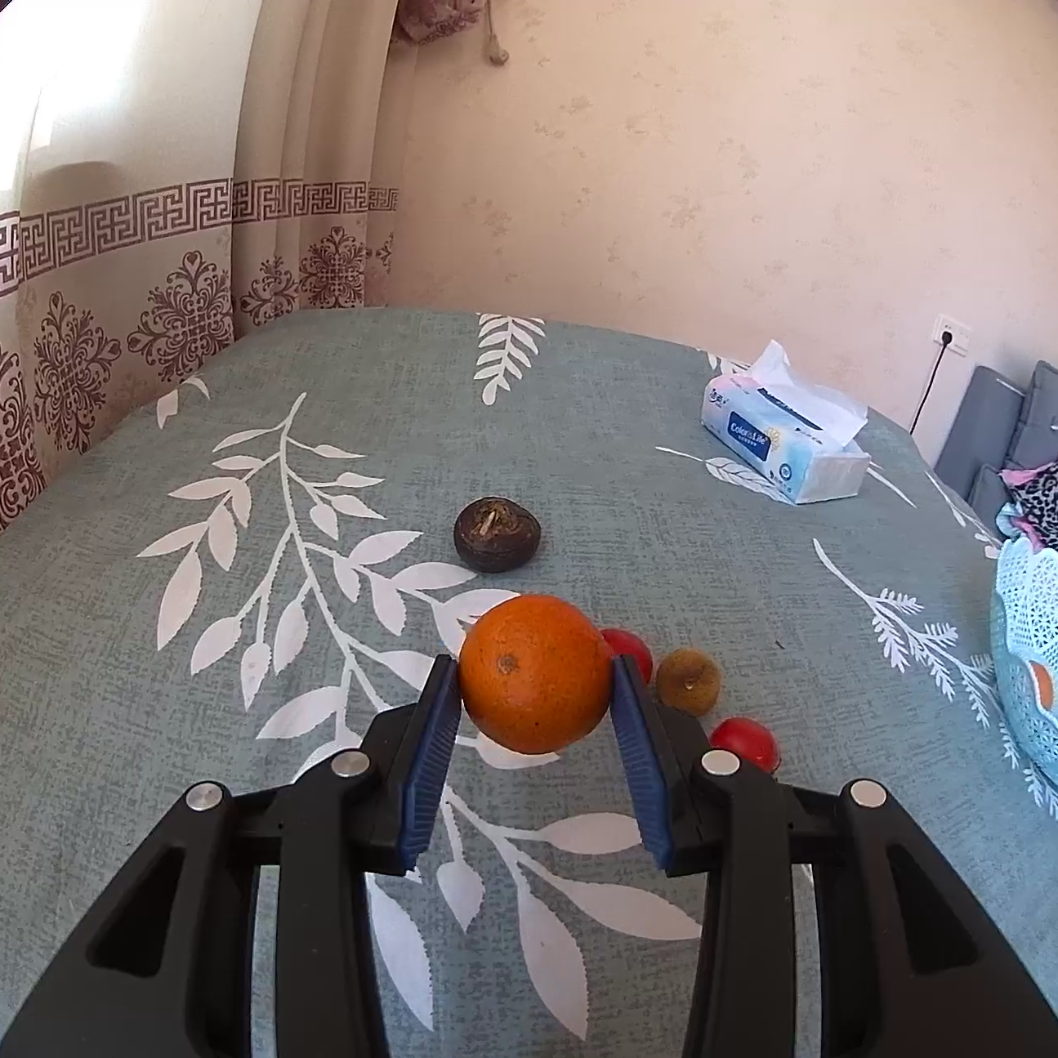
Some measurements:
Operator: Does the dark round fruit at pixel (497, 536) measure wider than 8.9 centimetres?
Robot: No
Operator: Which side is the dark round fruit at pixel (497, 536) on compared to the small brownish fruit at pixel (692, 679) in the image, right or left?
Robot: Left
